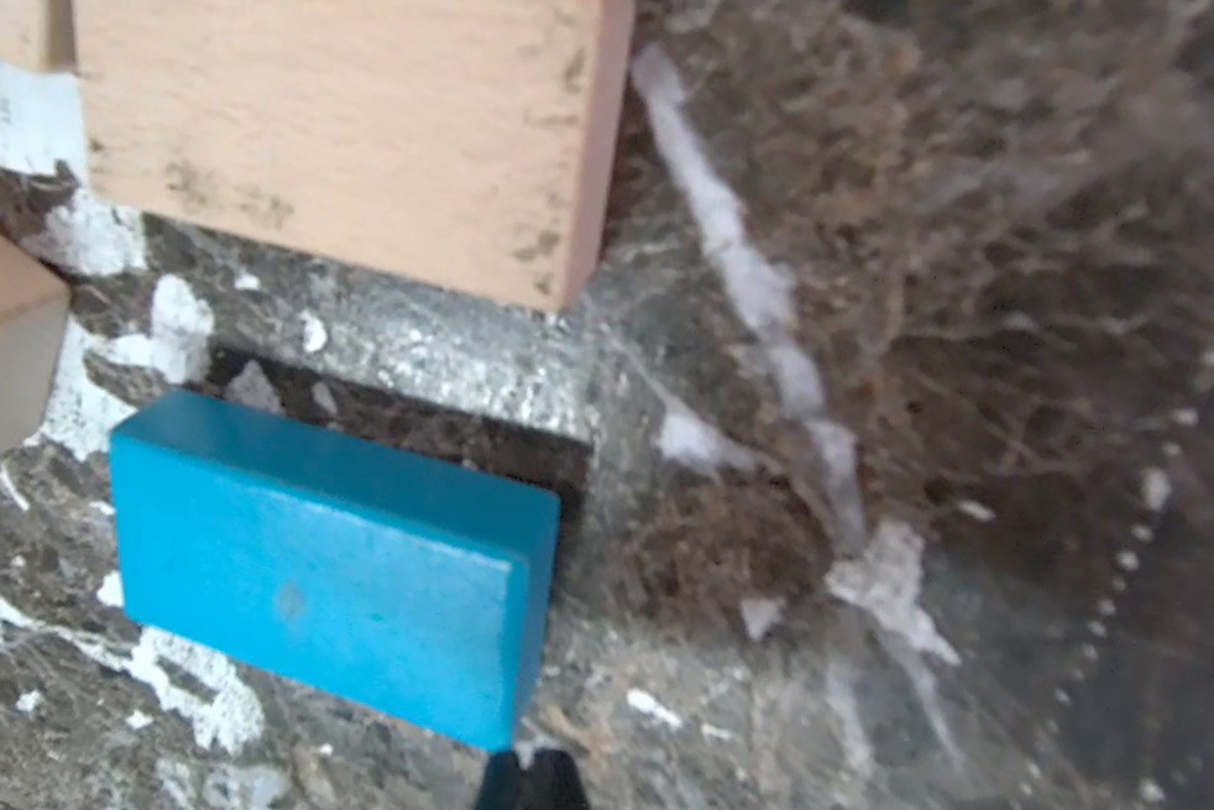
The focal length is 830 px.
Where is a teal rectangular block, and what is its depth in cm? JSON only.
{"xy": [339, 558], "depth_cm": 10.6}
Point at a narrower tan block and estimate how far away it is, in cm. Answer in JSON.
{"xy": [372, 110], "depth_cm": 8.4}
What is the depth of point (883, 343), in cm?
9.0
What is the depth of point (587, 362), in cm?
10.3
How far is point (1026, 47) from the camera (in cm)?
7.8
